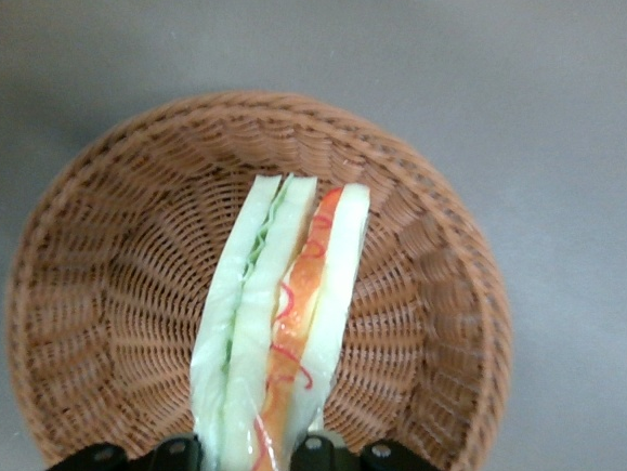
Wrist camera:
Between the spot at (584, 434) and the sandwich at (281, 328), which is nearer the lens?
The sandwich at (281, 328), I think.
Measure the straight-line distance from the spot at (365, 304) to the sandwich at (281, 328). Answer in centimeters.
I'd say 15 centimeters.
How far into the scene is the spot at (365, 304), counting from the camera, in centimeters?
About 26 centimeters.
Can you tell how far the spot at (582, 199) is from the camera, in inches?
It's 10 inches away.
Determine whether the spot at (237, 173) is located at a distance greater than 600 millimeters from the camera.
no
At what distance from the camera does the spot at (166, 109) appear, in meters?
The camera is 0.22 meters from the spot at (166, 109).
